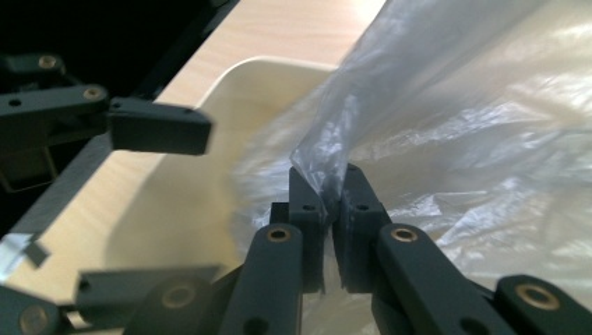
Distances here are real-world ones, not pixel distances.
### How far is the point at (217,168) away from the point at (379,123)?
Close to 120 millimeters.

### Q: distance between the point at (116,42) and the point at (235,50)?
That's roughly 948 millimeters.

### I'd like the distance from the camera to the point at (235,50).
Approximately 431 millimeters.

### What's the distance to the point at (306,226) from the camera position?
Roughly 80 millimeters.

### How far does the camera sit from the point at (379,123)?
The point at (379,123) sits about 161 millimeters away.

